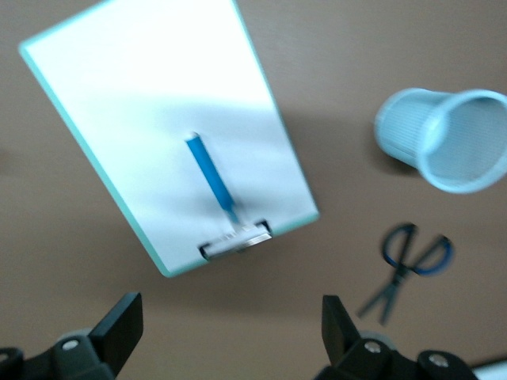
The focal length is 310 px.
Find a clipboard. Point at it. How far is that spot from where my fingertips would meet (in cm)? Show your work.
Where the fingertips would meet: pixel (235, 302), depth ≈ 16.4 cm
Clipboard: pixel (138, 74), depth ≈ 32.5 cm
Forward = object depth - fingertip depth = 32.5 - 16.4 = 16.1 cm
Right of the fingertips ≈ -11.4 cm
Down from the fingertips ≈ -18.4 cm
Total distance = √(forward² + right² + down²) = √(16.1² + (-11.4)² + (-18.4)²) = 27.0 cm
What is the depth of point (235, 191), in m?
0.37
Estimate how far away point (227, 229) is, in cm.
38.9
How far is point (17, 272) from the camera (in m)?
0.40
